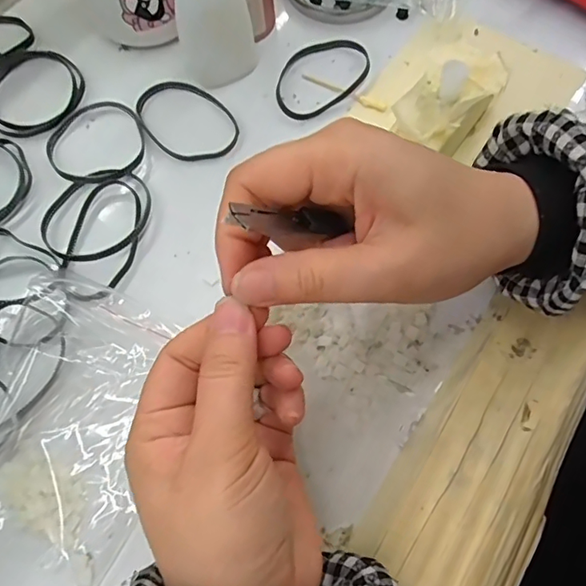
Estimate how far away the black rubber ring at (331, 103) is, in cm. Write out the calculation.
Edge pixels: (277, 104), (365, 48)
Actual size ≈ 6.6 cm
Size in the image = √((365 - 277)² + (104 - 48)²) = 104 px
Focal length ≈ 500 px
Distance = focal length × actual size / size in the image = 500 × 6.6 / 104 = 31.7 cm
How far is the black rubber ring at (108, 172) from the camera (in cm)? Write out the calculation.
Edge pixels: (46, 144), (145, 144)
Actual size ≈ 5.9 cm
Size in the image = 145 - 46 = 99 px
Distance = focal length × actual size / size in the image = 500 × 5.9 / 99 = 29.8 cm
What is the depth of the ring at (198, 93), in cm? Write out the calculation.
Edge pixels: (140, 123), (237, 123)
Actual size ≈ 6.0 cm
Size in the image = 237 - 140 = 97 px
Distance = focal length × actual size / size in the image = 500 × 6.0 / 97 = 30.9 cm
